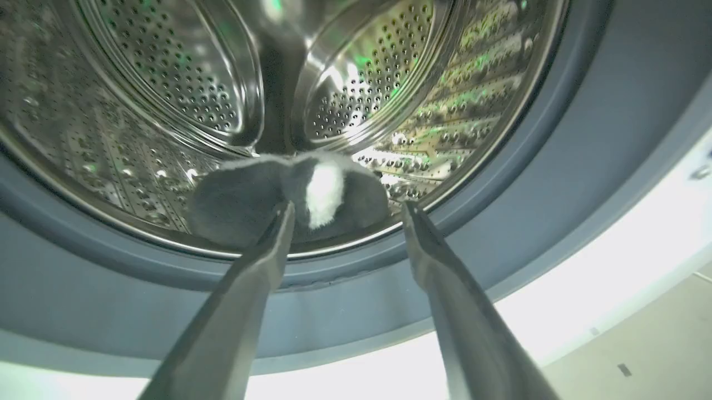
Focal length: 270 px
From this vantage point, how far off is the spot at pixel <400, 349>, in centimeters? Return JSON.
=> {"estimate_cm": 22.2}
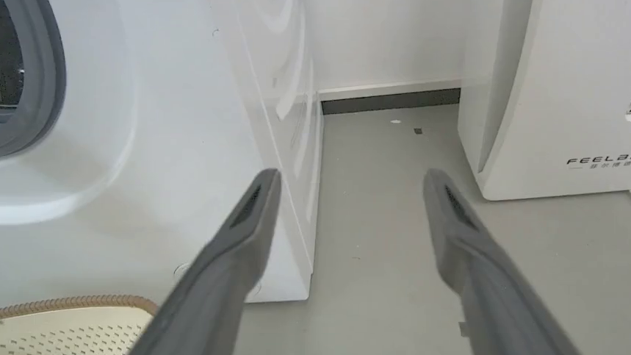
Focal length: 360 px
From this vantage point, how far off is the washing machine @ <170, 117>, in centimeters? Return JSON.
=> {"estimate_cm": 31.8}
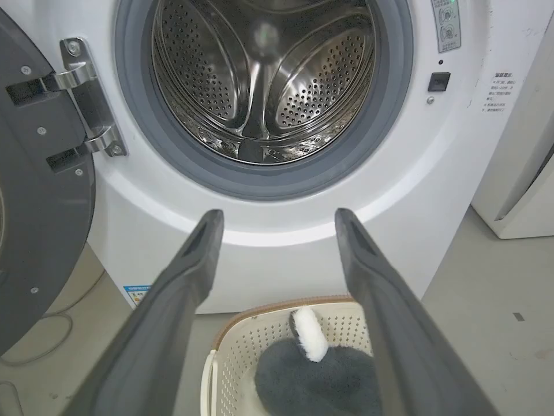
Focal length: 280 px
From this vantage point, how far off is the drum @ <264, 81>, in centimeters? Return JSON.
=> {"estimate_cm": 42.9}
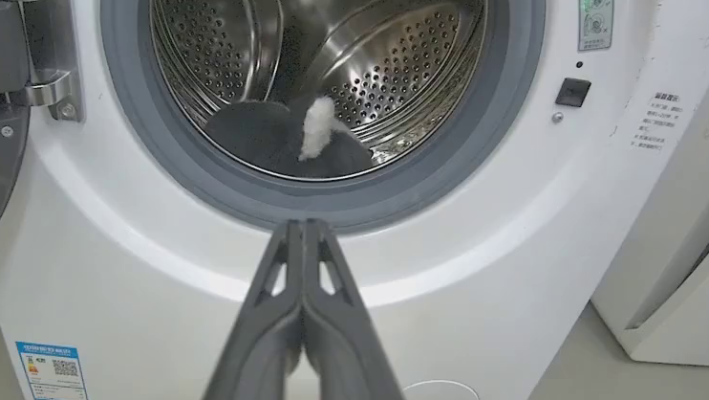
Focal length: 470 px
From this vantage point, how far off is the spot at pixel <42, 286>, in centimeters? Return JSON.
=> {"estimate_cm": 43.6}
